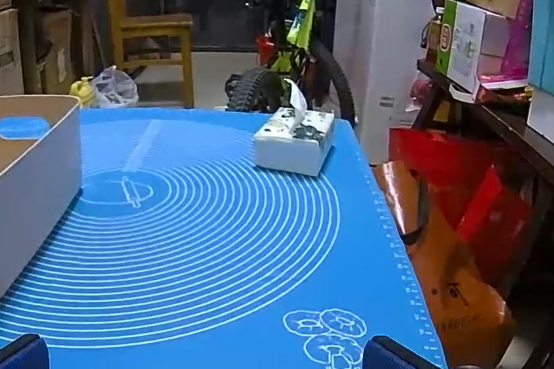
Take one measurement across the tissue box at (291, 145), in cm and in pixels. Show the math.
Physical size ≈ 8.0 cm
Opposite edges: (287, 171), (297, 112)
Apparent size = √((297 - 287)² + (171 - 112)²) = 60 px
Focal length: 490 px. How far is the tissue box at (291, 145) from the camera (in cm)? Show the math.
Distance = focal length × physical size / apparent size = 490 × 8.0 / 60 = 65.3 cm
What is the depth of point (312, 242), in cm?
51.0
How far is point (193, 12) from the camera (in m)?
3.244
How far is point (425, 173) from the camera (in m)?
1.202
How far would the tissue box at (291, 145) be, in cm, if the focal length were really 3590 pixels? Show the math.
Distance = focal length × physical size / apparent size = 3590 × 8.0 / 60 = 478.7 cm
